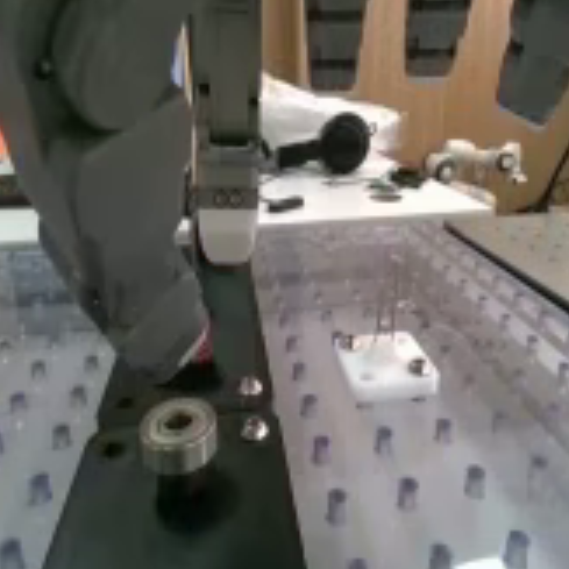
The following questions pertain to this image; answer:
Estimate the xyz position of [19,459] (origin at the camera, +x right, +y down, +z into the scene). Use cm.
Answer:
(-9.5, 4.7, 17.9)

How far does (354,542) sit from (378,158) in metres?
1.072

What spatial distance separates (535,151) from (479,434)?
119.47 inches

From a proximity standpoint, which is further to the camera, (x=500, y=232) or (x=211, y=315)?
(x=500, y=232)

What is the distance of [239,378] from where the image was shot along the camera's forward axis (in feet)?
0.665

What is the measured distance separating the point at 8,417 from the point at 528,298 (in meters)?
0.275

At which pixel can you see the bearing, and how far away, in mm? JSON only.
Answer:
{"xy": [179, 434], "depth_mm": 146}

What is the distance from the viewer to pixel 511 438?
0.179 m

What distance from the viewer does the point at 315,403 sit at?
0.661 feet

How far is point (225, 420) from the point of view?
180 mm

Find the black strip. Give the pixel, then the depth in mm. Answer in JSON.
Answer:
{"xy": [256, 532], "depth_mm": 137}

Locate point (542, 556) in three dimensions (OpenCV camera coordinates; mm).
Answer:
(74, 59, 135)

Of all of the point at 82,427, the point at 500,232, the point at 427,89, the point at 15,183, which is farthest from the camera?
the point at 427,89

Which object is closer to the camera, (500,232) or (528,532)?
(528,532)

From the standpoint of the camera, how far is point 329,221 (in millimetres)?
707

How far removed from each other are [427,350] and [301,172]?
806 mm

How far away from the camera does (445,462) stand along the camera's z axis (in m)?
0.169

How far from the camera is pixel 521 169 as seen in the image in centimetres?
278.1

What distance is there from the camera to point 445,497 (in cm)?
15.5
